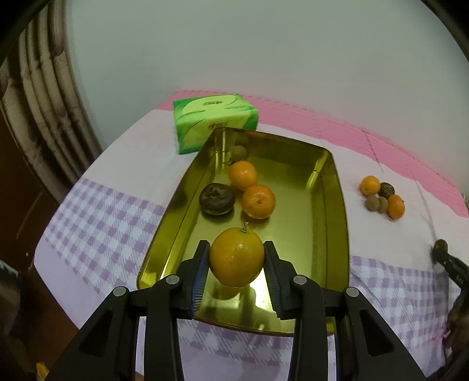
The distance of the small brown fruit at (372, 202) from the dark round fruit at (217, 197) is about twenty-four centimetres.
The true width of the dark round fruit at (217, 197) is four centimetres.
